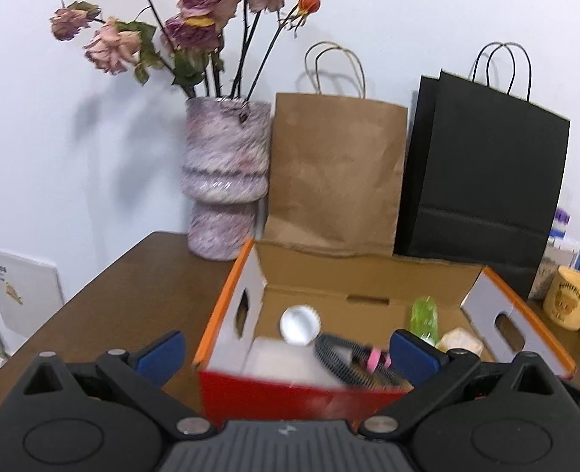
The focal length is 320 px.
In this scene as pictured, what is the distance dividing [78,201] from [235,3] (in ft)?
1.81

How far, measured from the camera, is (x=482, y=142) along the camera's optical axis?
1.259 ft

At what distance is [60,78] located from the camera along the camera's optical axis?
1.675 feet

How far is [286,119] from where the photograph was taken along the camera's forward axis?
473 millimetres

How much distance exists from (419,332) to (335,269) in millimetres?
136

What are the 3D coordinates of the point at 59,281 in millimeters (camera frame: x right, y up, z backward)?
(-621, -113, -693)

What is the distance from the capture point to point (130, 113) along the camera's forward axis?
532 mm

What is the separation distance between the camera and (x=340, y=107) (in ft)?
1.47

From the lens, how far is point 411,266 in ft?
1.30

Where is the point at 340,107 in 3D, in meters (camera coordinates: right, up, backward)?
(0.074, 0.193, -0.447)

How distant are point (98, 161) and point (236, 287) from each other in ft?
1.61

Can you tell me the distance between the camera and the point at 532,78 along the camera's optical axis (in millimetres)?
420

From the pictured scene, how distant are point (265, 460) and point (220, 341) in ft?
0.62

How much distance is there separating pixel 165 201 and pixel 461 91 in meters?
0.54

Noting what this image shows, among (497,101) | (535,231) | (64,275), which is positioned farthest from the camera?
(64,275)

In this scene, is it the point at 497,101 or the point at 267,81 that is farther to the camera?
the point at 267,81

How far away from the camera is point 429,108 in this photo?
40.1cm

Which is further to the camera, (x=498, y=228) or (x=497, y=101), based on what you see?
(x=498, y=228)

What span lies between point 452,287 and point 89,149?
0.72 meters

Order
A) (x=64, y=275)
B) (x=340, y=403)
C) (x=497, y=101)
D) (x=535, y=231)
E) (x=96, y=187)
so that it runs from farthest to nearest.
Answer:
(x=64, y=275), (x=96, y=187), (x=535, y=231), (x=497, y=101), (x=340, y=403)

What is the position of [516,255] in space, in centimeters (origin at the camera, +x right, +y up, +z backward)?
(36.5, -2.6, -42.2)

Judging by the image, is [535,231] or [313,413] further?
[535,231]

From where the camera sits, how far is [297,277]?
1.349 feet
